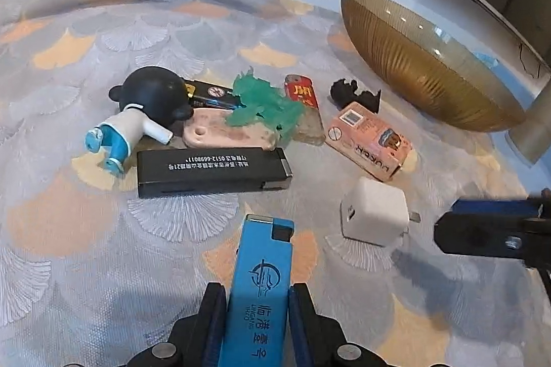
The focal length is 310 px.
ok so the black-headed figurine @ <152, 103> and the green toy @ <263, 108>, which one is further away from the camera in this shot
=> The green toy sits farther back.
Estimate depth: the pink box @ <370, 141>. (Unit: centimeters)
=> Looks like 19.2 cm.
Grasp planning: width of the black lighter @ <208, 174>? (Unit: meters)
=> About 0.024 m across.
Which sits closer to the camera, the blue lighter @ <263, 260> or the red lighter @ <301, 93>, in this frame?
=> I'd say the blue lighter.
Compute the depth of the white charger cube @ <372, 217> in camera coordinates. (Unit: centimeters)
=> Somewhere near 15.1 cm.
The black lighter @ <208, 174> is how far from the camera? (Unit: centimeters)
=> That's 15.0 cm.
